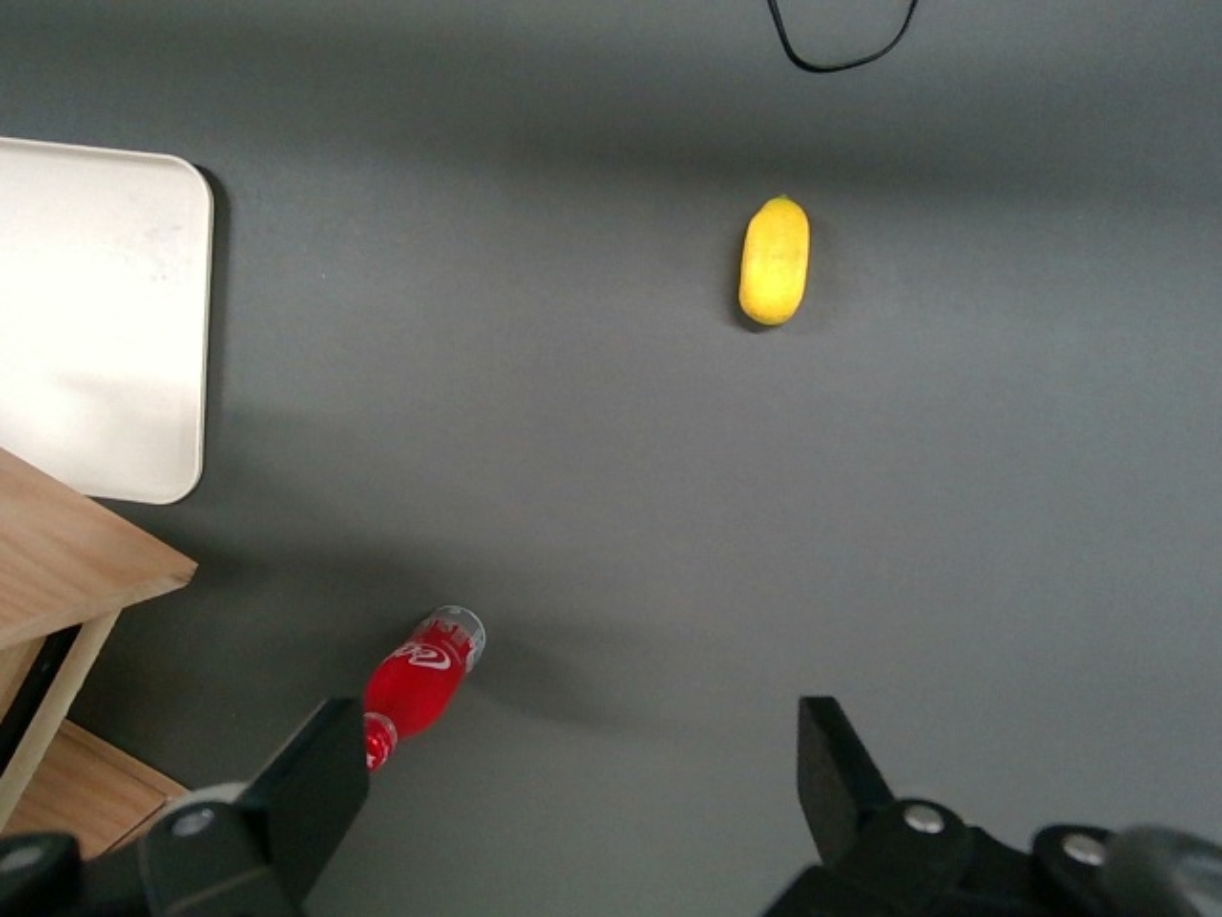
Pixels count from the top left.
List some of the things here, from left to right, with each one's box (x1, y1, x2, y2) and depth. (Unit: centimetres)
- white tray: [0, 138, 212, 504]; 57.4 cm
- wooden shelf: [0, 449, 197, 852]; 35.3 cm
- red soda bottle: [365, 606, 485, 772]; 47.2 cm
- yellow mango: [739, 197, 810, 325]; 51.4 cm

